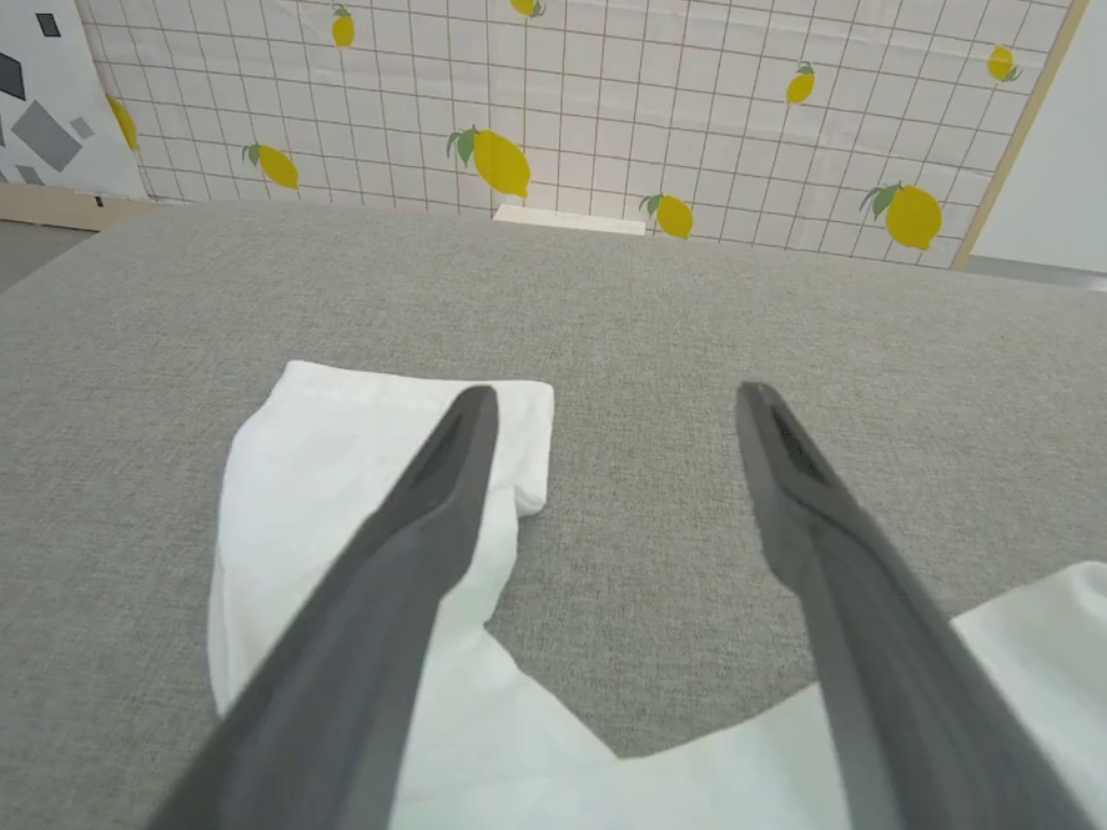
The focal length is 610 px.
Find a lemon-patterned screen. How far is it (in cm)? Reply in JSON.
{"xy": [570, 71], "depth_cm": 78.3}
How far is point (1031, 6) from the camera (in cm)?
68.9
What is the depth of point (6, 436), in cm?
22.3
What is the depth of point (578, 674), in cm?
16.7
